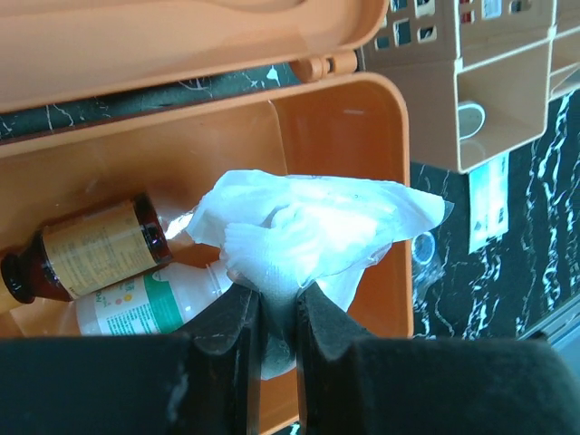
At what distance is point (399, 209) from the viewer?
0.122m

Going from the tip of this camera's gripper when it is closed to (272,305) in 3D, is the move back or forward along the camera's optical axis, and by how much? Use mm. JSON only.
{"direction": "back", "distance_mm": 45}

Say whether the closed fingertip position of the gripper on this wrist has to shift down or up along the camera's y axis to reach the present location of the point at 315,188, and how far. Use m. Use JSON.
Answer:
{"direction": "up", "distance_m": 0.029}

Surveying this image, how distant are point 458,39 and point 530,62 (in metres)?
0.085

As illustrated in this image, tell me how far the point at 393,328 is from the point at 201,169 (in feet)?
0.515

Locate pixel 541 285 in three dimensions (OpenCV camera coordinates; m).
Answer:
(0.357, 0.091, 0.485)

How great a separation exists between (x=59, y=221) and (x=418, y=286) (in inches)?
12.89

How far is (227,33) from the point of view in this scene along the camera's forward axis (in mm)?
121

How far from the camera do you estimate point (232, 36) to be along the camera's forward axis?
0.121m

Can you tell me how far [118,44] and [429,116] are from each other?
18.6 centimetres

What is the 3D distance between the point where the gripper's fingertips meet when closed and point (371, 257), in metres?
0.041

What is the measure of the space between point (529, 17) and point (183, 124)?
234 mm

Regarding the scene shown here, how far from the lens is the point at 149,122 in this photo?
0.110m

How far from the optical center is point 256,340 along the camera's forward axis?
0.322ft

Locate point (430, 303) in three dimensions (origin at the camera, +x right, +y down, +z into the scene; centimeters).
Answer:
(16.5, 9.3, 39.5)

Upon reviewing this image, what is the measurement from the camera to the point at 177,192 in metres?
0.239

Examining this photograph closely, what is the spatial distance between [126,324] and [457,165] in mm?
225

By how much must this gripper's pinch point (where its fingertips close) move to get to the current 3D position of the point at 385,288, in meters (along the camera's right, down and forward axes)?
(0.058, 0.019, 0.046)

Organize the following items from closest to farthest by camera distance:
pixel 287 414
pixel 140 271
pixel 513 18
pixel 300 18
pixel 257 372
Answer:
pixel 257 372 < pixel 300 18 < pixel 287 414 < pixel 140 271 < pixel 513 18

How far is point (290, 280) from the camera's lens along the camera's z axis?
0.342 feet

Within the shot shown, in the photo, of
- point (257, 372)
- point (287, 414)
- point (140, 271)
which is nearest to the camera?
point (257, 372)

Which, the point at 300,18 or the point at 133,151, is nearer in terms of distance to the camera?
the point at 300,18

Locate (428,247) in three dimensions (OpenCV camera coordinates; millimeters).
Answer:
(140, 27, 342)

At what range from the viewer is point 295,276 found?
10.5 cm

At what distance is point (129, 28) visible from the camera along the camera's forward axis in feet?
0.372

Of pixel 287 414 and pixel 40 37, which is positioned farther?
pixel 287 414

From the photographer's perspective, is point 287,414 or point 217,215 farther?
point 287,414
